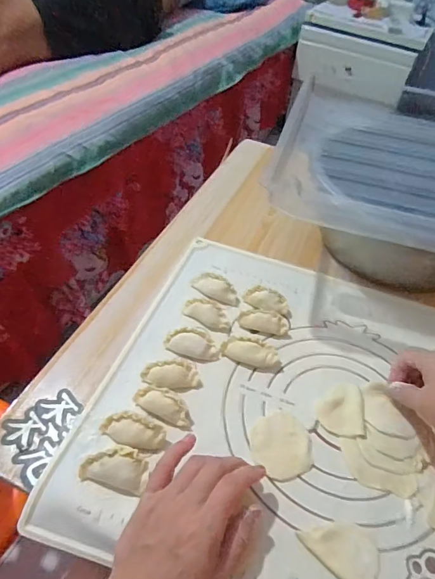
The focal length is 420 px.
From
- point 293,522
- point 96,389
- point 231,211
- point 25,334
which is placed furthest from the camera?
point 25,334

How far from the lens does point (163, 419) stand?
1.299 ft

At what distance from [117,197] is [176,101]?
1.037 ft

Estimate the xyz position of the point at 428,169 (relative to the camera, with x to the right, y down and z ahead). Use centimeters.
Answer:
(27.5, -15.6, 54.7)

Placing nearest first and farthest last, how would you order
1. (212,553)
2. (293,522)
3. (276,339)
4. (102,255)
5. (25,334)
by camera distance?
(212,553) < (293,522) < (276,339) < (25,334) < (102,255)

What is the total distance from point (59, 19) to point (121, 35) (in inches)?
7.29

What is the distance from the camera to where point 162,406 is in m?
0.397

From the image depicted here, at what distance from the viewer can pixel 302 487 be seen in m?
0.376

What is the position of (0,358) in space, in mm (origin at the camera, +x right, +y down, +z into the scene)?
(-431, 137, 836)

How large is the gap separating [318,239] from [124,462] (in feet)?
1.344

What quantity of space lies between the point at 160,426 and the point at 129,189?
2.504 feet

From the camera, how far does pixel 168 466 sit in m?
0.346

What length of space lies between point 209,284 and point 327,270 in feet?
0.564

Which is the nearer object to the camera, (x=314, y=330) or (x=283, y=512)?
(x=283, y=512)

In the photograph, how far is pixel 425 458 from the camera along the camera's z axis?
1.293 ft

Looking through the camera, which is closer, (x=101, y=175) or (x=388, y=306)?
(x=388, y=306)

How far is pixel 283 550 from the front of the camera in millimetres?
341

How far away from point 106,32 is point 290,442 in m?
1.208

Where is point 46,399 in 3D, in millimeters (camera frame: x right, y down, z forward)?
(-169, 109, 416)

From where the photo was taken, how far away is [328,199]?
0.487m

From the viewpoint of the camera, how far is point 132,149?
0.998 m

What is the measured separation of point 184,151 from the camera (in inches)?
48.08

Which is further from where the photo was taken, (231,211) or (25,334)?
(25,334)
